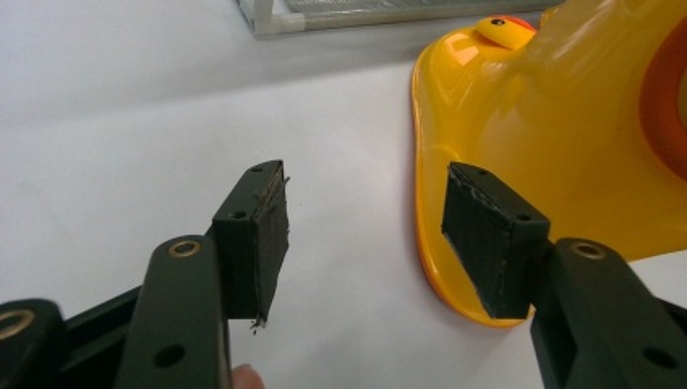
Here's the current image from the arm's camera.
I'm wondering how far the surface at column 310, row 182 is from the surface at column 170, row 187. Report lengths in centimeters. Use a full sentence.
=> As the crow flies, the surface at column 170, row 187 to the surface at column 310, row 182 is 6.5 cm.
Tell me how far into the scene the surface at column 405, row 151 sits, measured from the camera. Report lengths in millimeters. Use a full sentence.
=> The range from the camera to the surface at column 405, row 151 is 210 mm.
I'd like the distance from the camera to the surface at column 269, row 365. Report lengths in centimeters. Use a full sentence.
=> Relative to the camera, the surface at column 269, row 365 sits at a depth of 13.4 cm.
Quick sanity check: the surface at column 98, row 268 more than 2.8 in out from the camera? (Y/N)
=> Y.
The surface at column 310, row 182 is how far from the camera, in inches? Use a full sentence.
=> Relative to the camera, the surface at column 310, row 182 sits at a depth of 7.1 in.
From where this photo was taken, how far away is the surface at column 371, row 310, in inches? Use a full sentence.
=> The range from the camera to the surface at column 371, row 310 is 6.1 in.
